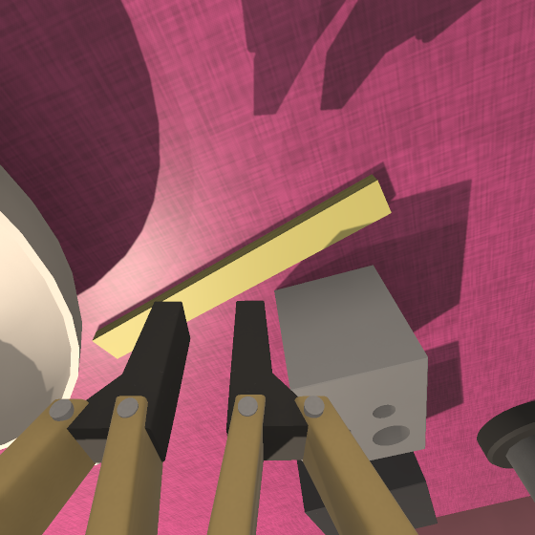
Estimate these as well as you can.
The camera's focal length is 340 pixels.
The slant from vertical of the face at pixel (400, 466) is 0 degrees.
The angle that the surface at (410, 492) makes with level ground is 0 degrees.
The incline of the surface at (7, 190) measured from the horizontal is 70 degrees.
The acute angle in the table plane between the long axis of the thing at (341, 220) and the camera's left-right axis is 31 degrees.
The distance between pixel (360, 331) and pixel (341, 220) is 2 inches.
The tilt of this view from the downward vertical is 36 degrees.
